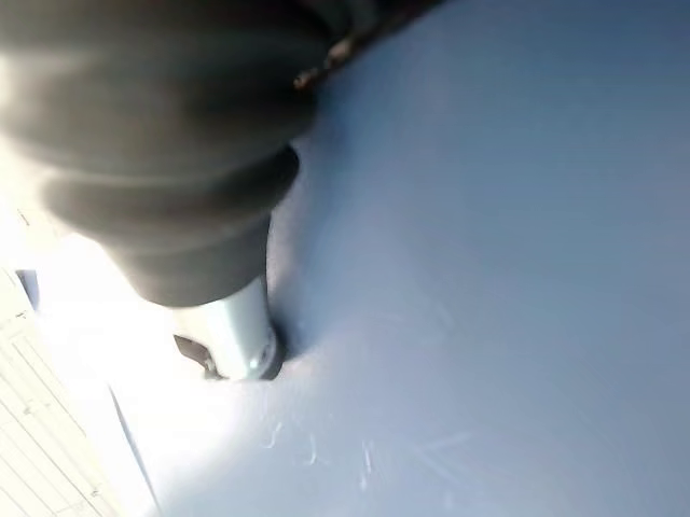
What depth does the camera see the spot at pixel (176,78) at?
9.5 centimeters.

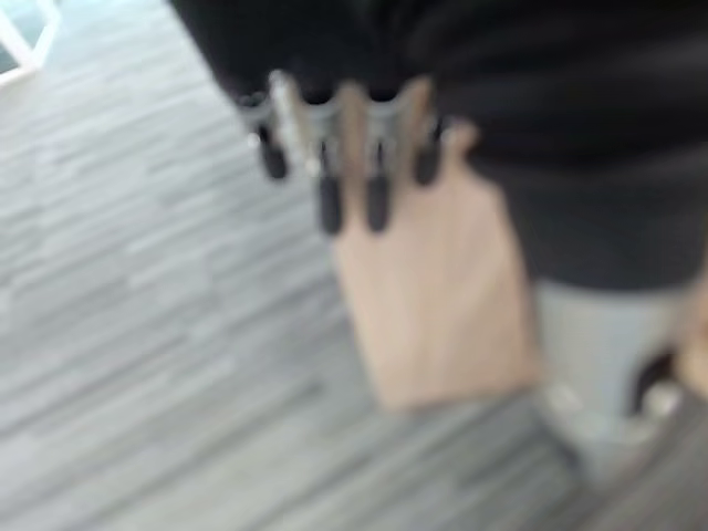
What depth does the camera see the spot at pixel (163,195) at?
76.3 centimeters.

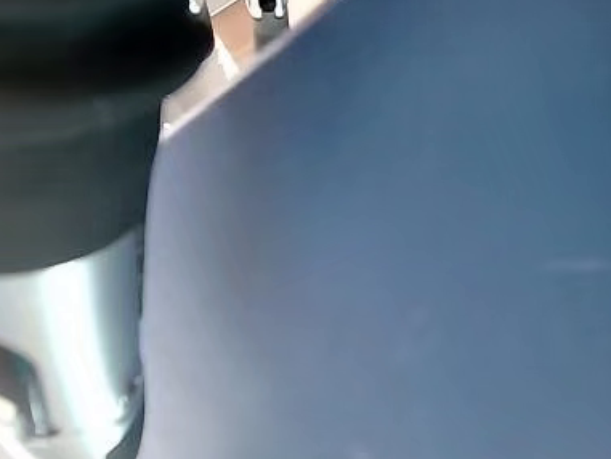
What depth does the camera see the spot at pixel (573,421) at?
14.0 centimeters.

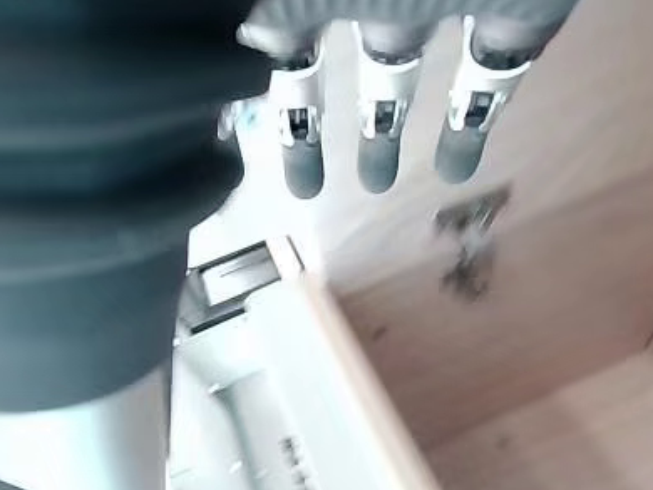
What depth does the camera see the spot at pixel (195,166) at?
7.0 centimeters.

